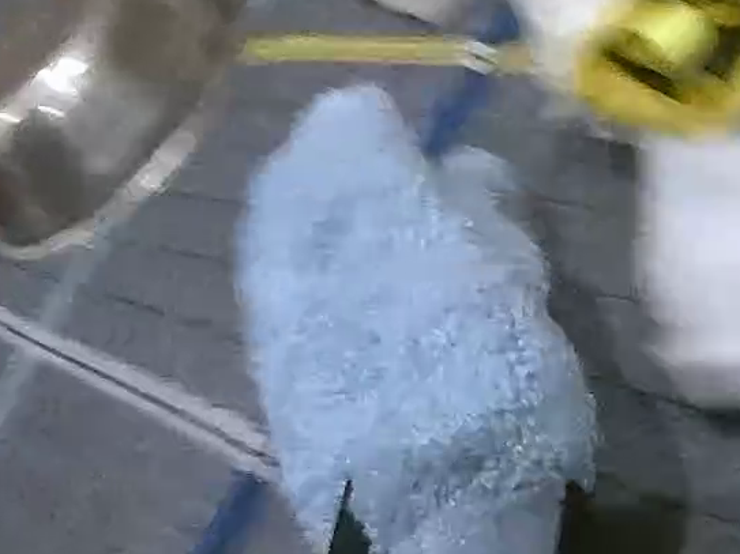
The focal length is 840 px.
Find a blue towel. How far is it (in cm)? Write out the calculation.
Position in the image: (414, 373)
Opposite edges: (282, 483), (586, 384)
Size in pixels = sqrt((586 - 282)^2 + (483 - 384)^2) = 320 px
Real size ≈ 4.6 cm
Depth = focal length * real size / size in pixels = 840 * 4.6 / 320 = 12.1 cm
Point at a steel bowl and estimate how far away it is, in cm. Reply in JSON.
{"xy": [74, 115], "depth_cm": 22.7}
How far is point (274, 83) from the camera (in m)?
0.234
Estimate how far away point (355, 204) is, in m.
0.132
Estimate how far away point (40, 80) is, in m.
0.225
